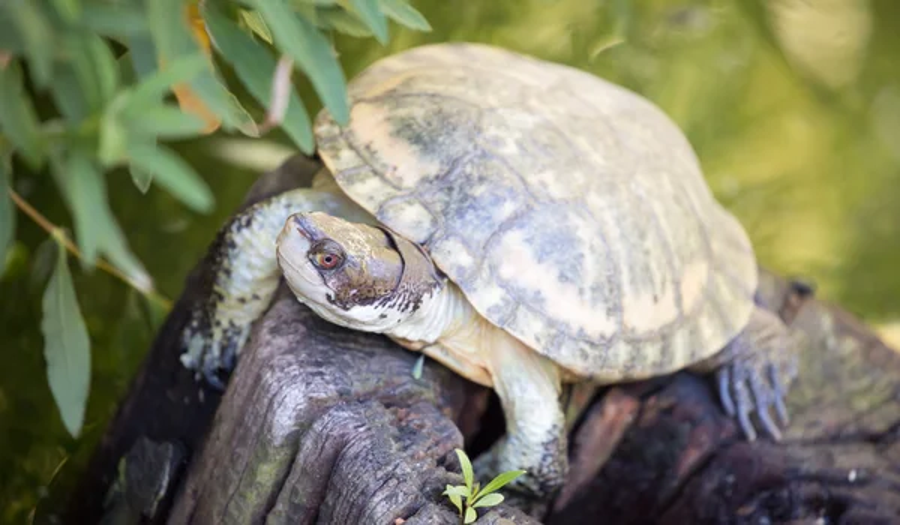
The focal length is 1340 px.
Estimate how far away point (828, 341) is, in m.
0.65
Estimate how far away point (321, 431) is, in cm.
47.0
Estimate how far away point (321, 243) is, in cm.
46.6
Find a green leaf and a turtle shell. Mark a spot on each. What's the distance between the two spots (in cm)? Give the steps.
Green leaf: pixel (65, 345), depth ≈ 42.1 cm
Turtle shell: pixel (549, 206), depth ≈ 52.6 cm
Gap in the image plane ≈ 16.7 cm
Depth gap = 52.6 - 42.1 = 10.5 cm
Distance = sqrt(gap in the image plane^2 + depth gap^2) = sqrt(16.7^2 + 10.5^2) = 19.7 cm
